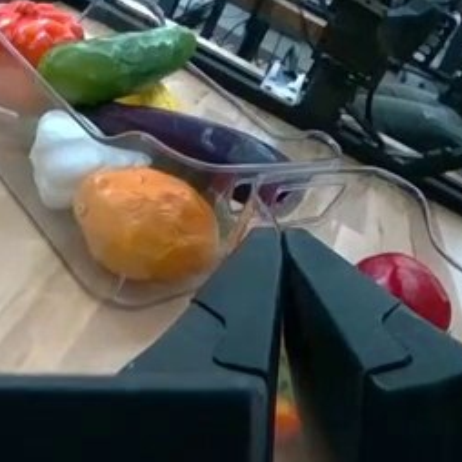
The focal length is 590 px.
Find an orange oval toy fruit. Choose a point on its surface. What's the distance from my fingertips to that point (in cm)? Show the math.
Where the fingertips would meet: pixel (285, 259), depth: about 11.0 cm
Orange oval toy fruit: pixel (144, 215), depth: about 32.1 cm
Forward = object depth - fingertip depth = 32.1 - 11.0 = 21.1 cm
Right of the fingertips: about -5.7 cm
Down from the fingertips: about 1.3 cm
Distance = sqrt(forward^2 + right^2 + down^2) = sqrt(21.1^2 + (-5.7)^2 + 1.3^2) = 21.9 cm
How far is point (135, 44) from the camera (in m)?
0.402
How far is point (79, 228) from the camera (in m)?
0.360
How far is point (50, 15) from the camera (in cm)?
40.9
